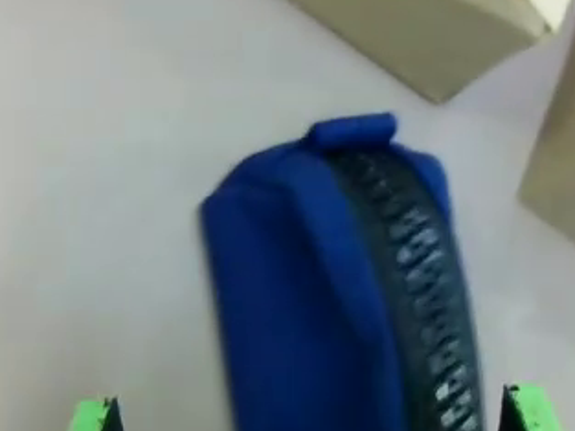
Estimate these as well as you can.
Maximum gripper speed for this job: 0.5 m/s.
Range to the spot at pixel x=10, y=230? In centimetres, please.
24.4 cm
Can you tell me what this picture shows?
A blurry close-up shows a blue fabric pouch with a dark strip bearing pale markings, lying on a pale surface near some tan box-like objects, with two bright green gripper tips at the bottom corners.
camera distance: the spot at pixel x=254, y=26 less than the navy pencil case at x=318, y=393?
no
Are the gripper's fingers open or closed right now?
Open, fingers spread apart
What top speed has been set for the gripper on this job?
The gripper's top speed is set to 0.5 m/s.
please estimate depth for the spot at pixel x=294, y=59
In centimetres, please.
28.4 cm
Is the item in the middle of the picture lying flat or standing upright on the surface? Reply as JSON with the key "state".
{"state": "lying flat"}
